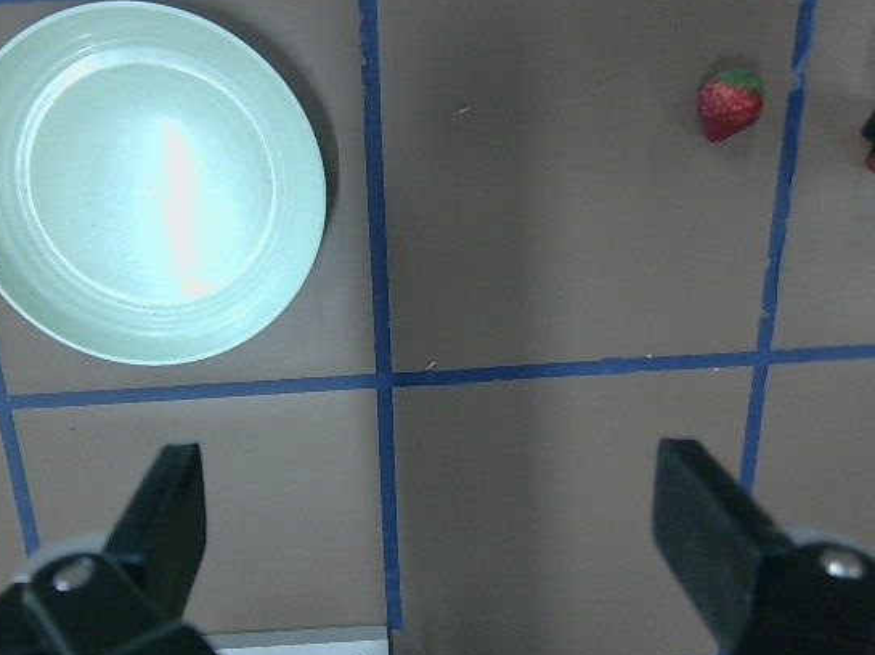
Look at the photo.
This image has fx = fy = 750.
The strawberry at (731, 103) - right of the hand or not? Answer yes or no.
Yes
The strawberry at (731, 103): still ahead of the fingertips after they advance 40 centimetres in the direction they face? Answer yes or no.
No
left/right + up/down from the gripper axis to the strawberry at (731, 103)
17.0 centimetres right, then 7.8 centimetres up
